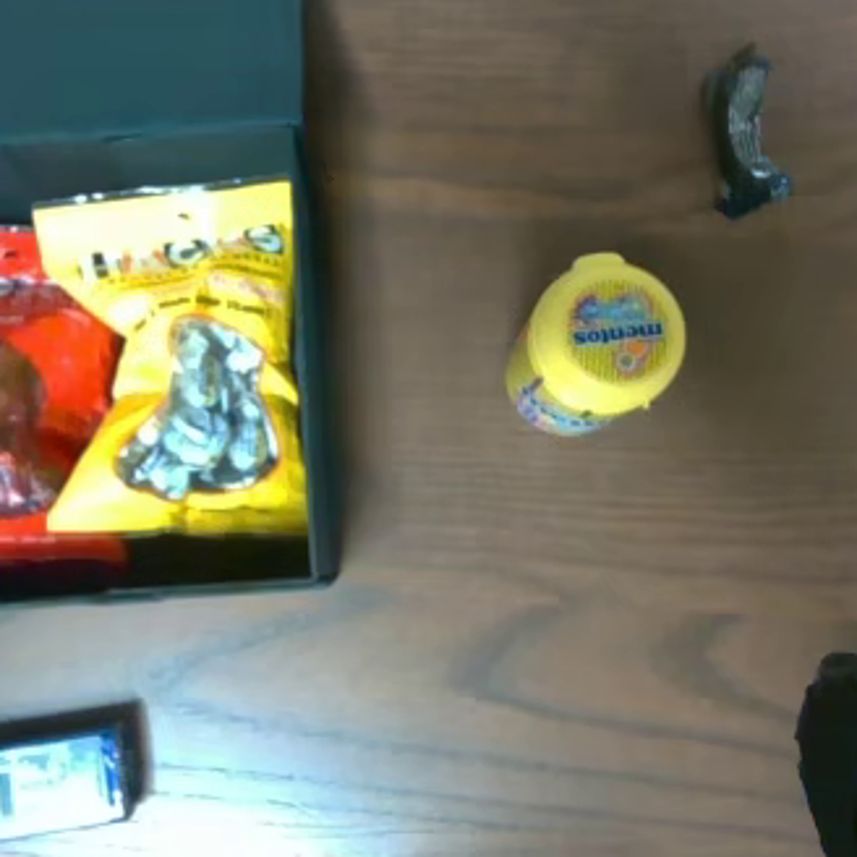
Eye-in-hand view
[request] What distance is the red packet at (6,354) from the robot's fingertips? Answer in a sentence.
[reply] From the fingertips, the distance to the red packet at (6,354) comes to 30.4 cm.
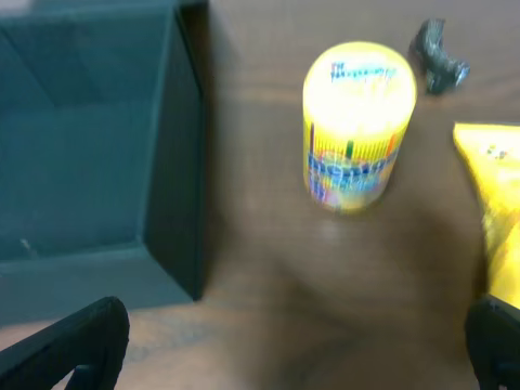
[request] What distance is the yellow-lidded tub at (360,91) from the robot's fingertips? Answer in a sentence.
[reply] From the fingertips, the distance to the yellow-lidded tub at (360,91) comes to 11.2 cm.
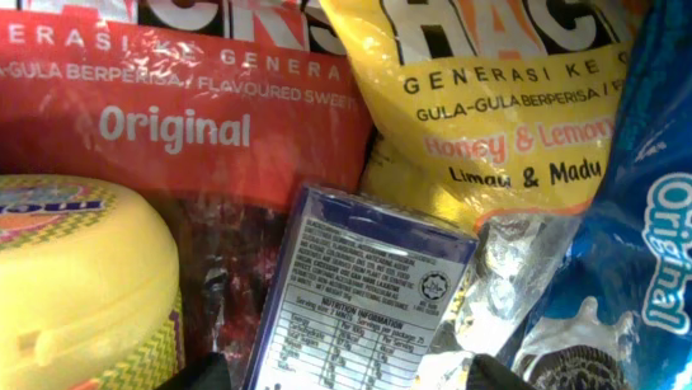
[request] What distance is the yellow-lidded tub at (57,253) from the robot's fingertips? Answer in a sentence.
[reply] From the fingertips, the distance to the yellow-lidded tub at (57,253) comes to 6.2 cm.
